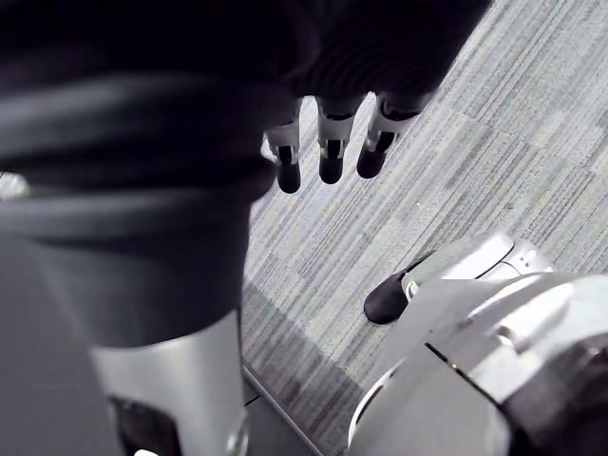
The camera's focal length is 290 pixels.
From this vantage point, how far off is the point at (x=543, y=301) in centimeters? roughly 8.2 cm
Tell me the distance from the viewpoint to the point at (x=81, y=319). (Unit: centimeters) roughly 6.2 cm
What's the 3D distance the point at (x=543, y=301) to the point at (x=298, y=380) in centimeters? roughly 60.5 cm
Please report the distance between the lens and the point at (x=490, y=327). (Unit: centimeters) roughly 8.8 cm
